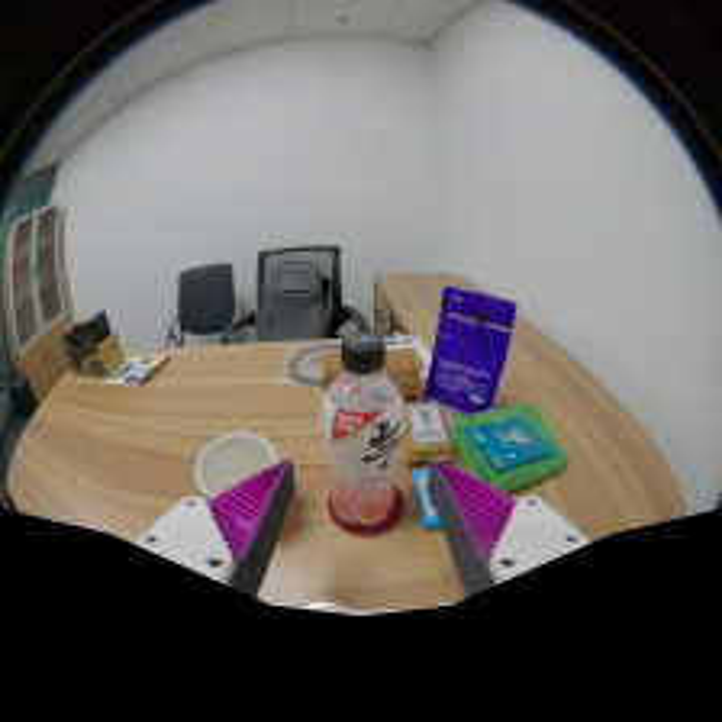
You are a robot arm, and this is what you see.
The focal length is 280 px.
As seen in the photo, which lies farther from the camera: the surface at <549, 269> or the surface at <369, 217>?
surface at <369, 217>
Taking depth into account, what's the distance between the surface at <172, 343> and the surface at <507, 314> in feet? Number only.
5.7
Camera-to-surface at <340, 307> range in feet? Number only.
4.3
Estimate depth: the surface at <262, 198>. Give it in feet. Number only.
4.6
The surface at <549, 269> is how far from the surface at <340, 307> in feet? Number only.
3.0
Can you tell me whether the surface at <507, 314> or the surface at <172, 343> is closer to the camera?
surface at <507, 314>
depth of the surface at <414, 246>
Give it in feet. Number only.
5.3
